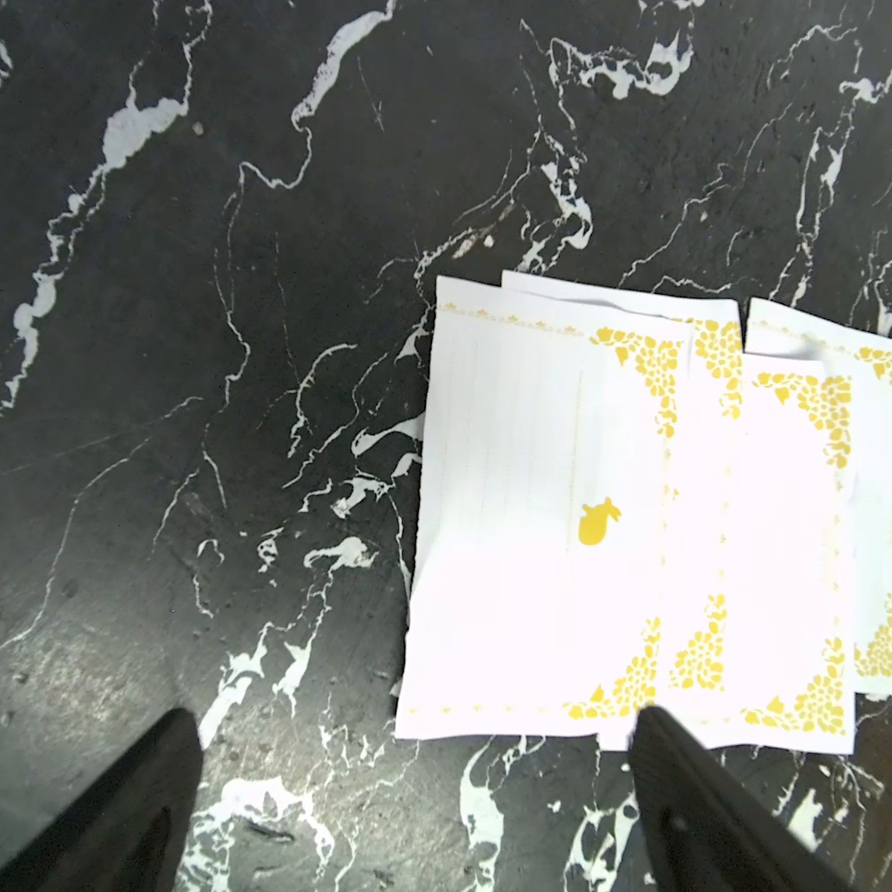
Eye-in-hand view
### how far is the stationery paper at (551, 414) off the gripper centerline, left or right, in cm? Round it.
Right 5 cm.

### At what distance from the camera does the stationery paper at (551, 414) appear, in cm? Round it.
18 cm.

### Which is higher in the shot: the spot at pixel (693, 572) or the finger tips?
The spot at pixel (693, 572).

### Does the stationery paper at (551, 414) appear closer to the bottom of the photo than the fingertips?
No.

